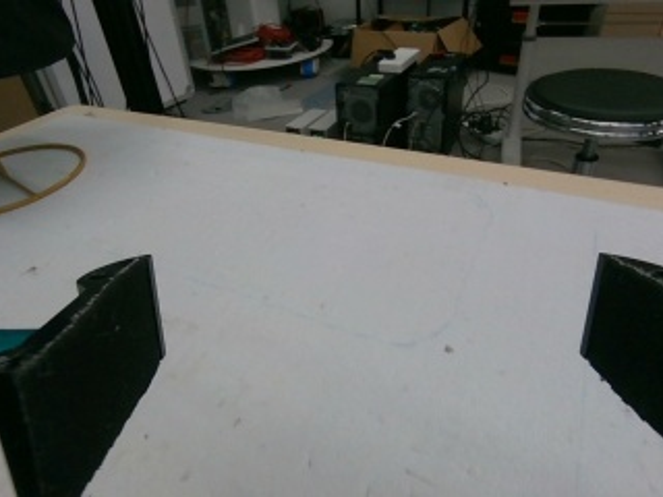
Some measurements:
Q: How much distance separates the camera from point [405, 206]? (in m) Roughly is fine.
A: Roughly 0.36 metres
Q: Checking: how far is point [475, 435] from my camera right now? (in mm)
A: Roughly 200 millimetres
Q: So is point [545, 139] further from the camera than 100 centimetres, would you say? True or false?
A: True
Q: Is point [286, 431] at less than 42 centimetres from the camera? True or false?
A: True
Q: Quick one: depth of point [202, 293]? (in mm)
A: Roughly 291 millimetres
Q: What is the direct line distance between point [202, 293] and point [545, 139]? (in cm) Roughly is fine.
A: Roughly 185 centimetres
